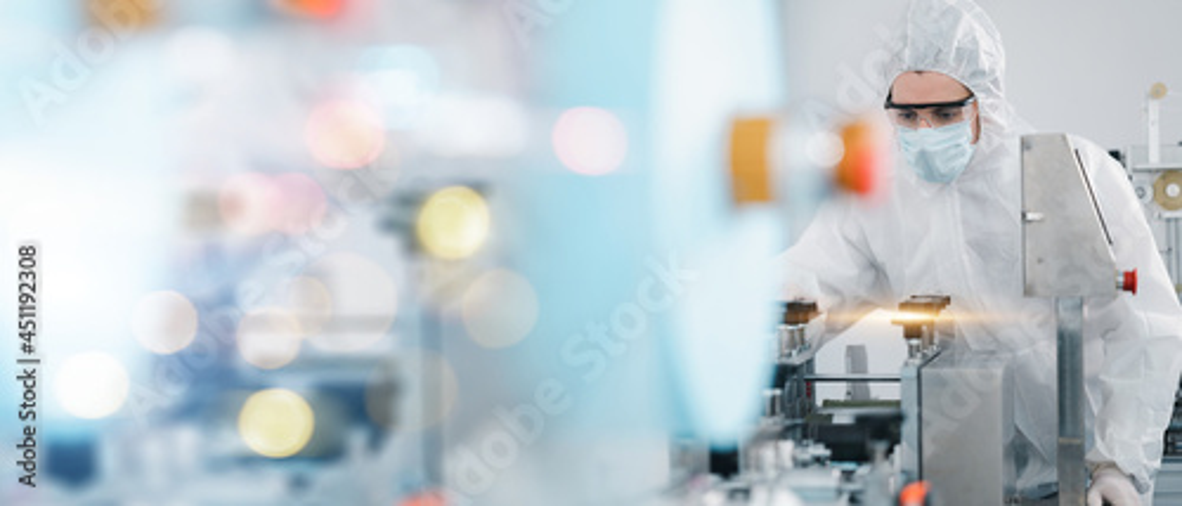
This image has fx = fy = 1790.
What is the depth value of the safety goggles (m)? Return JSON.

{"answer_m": 3.2}

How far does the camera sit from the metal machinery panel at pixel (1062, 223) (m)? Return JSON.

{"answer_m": 2.7}

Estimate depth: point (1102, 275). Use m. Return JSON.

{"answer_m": 2.7}

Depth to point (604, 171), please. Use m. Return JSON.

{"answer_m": 3.1}

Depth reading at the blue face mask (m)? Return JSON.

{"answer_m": 3.2}

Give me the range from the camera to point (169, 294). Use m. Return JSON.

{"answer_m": 3.0}

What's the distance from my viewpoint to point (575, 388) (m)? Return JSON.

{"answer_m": 3.0}

